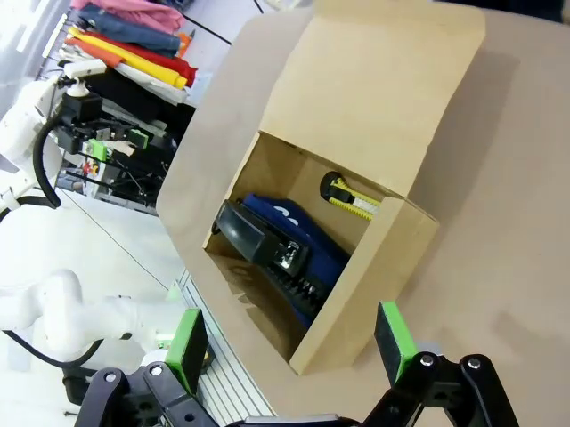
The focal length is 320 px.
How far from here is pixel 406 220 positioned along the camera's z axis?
252mm

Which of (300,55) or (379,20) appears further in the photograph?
(300,55)

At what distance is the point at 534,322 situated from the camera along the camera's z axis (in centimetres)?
20.3

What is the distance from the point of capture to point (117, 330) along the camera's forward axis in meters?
0.68

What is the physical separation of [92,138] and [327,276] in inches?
16.64

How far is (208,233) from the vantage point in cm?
43.3

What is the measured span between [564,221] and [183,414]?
299 mm

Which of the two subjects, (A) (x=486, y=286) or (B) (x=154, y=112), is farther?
(B) (x=154, y=112)

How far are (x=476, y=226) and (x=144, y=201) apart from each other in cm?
323.9

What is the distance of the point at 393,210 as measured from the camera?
0.24 meters

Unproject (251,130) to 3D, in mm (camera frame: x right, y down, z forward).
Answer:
(-64, -167, 584)

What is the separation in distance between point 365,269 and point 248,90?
51.6 cm

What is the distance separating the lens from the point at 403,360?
97 mm

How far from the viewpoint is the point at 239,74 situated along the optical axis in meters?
0.69

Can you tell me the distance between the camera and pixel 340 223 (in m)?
0.39

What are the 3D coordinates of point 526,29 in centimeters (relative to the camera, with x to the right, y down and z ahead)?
(27.1, -21.4, 24.3)

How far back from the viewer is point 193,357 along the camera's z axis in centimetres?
11.5

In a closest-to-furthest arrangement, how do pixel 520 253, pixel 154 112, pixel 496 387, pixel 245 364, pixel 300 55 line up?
pixel 496 387 → pixel 520 253 → pixel 300 55 → pixel 245 364 → pixel 154 112

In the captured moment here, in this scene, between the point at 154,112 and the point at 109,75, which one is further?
the point at 154,112

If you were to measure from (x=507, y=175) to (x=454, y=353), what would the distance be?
0.562 ft

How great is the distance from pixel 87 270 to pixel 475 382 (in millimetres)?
1809

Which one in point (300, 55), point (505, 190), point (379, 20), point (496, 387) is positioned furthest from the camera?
point (300, 55)

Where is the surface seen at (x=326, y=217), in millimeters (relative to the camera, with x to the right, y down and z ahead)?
(51, -3, 405)
